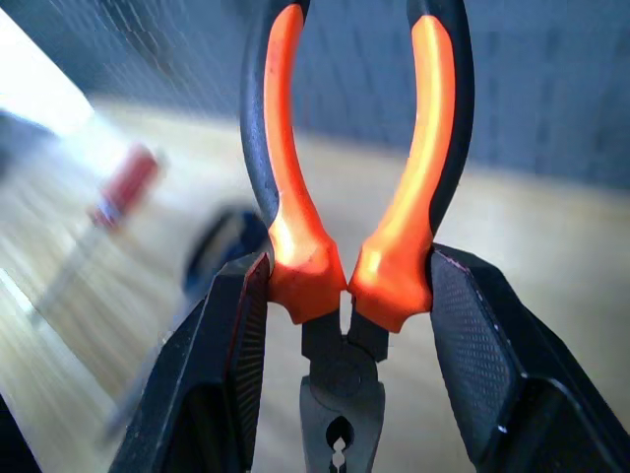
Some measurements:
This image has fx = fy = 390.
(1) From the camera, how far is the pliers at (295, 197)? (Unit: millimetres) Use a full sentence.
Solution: In this image, the depth of the pliers at (295, 197) is roughly 91 millimetres.
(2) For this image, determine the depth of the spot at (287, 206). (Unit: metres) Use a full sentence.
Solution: The z-distance from the camera to the spot at (287, 206) is 0.09 metres.
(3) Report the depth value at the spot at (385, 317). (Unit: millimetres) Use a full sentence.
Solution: The camera sees the spot at (385, 317) at a depth of 90 millimetres.
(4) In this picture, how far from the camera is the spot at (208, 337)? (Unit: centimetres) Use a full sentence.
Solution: Seen from the camera, the spot at (208, 337) lies at a depth of 6 centimetres.
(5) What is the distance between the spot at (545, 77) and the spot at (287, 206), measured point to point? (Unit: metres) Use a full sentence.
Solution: A string stretched from the spot at (545, 77) to the spot at (287, 206) would measure 0.15 metres.
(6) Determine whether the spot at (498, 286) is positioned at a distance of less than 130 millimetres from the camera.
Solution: yes
